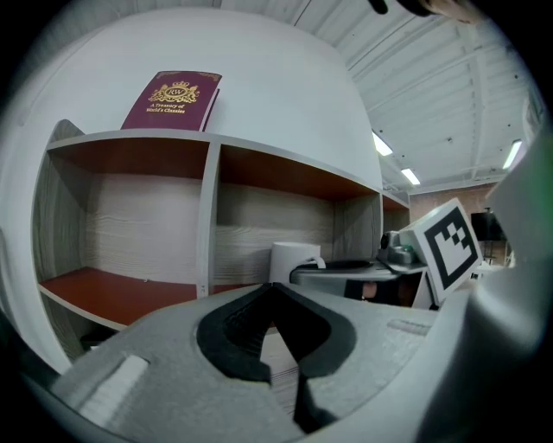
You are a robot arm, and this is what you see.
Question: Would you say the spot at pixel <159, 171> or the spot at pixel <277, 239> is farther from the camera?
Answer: The spot at pixel <277, 239>

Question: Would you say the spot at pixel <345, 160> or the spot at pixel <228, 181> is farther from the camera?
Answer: The spot at pixel <345, 160>

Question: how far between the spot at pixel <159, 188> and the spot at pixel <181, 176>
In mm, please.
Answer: 48 millimetres

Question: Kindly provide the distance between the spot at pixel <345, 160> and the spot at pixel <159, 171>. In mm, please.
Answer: 489 millimetres

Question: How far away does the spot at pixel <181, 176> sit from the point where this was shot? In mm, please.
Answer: 201 millimetres

